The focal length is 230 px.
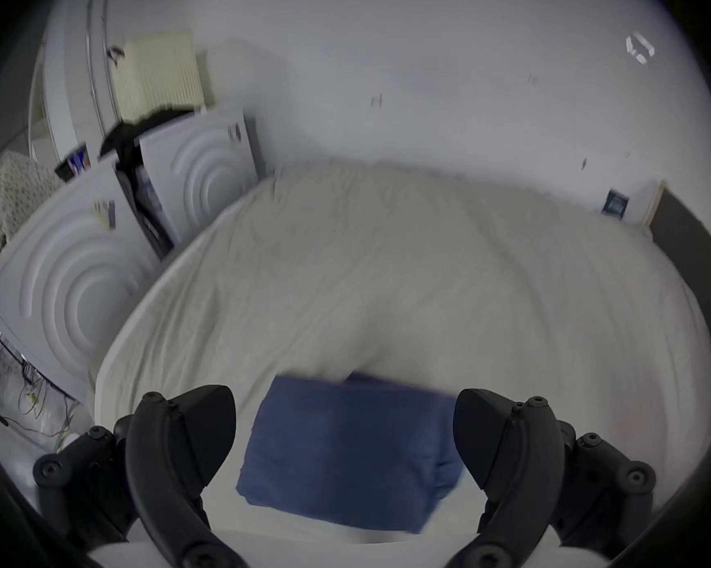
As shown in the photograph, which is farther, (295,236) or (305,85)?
(305,85)

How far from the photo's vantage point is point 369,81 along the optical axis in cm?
70.8

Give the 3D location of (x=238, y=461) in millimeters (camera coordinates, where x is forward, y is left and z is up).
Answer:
(217, 148, -231)

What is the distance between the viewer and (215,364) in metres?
0.31

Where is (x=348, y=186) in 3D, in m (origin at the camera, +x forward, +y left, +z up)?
(0.698, 0.020, 0.308)

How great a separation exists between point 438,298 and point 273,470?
345 mm

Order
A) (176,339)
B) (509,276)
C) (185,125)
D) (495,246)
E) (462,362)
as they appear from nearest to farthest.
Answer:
(462,362)
(176,339)
(509,276)
(495,246)
(185,125)

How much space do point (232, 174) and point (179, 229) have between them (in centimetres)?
36.4

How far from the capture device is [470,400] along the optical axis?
0.284ft

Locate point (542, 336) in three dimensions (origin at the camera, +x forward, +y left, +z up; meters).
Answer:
(0.306, -0.315, -0.089)

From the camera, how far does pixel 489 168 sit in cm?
82.1

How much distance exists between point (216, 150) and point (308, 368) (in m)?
0.93

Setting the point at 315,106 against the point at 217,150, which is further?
the point at 315,106

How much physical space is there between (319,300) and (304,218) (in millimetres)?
277

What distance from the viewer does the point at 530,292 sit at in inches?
14.46

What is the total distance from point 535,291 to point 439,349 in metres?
0.25

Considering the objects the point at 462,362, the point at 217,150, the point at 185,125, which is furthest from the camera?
the point at 217,150

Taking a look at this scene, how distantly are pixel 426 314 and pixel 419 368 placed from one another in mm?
92

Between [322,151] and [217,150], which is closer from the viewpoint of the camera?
[217,150]

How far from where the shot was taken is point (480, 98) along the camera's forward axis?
630 millimetres

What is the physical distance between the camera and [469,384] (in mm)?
277

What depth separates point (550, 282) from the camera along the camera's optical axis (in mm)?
383

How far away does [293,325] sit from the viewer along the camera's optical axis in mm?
358
